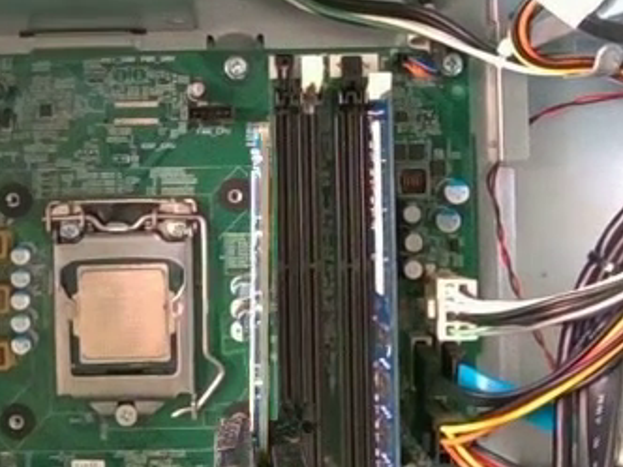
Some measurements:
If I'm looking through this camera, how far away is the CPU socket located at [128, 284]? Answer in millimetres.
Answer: 248 mm.
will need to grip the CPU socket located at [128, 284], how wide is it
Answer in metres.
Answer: 0.051 m.
